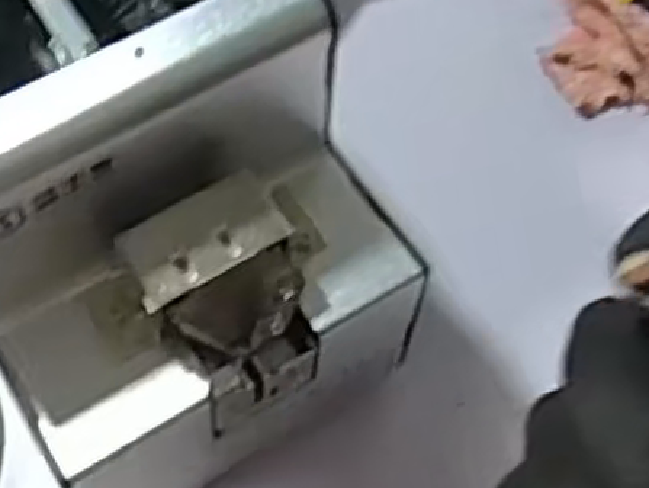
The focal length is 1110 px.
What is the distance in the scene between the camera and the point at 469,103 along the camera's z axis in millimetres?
465

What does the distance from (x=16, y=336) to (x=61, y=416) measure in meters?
0.028

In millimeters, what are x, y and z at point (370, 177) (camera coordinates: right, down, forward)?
(19, -27, 448)

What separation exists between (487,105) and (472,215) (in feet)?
0.179

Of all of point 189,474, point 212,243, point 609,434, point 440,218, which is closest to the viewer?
point 609,434

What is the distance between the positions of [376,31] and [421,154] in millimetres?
64

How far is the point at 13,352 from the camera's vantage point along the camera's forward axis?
0.319 meters

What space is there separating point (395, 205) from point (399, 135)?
0.032m

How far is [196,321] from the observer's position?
31.4 cm

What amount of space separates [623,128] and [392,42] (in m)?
0.101

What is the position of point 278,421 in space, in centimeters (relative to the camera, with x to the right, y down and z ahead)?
(-1.6, 6.2, 39.2)

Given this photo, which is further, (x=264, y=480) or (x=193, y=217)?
(x=264, y=480)

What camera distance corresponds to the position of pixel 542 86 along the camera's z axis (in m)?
0.468

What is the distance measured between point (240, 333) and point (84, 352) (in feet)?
0.154

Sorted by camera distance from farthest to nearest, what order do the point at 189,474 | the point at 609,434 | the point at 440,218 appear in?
the point at 440,218, the point at 189,474, the point at 609,434

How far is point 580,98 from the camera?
18.32 inches

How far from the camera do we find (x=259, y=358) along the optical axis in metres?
0.333

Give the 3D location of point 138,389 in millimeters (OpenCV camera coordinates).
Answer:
(-54, 42, 320)

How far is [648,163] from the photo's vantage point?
45.1cm

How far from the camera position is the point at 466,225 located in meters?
0.436

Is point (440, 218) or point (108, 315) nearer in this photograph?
point (108, 315)

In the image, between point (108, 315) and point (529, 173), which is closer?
point (108, 315)

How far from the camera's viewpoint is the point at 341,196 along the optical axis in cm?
35.1
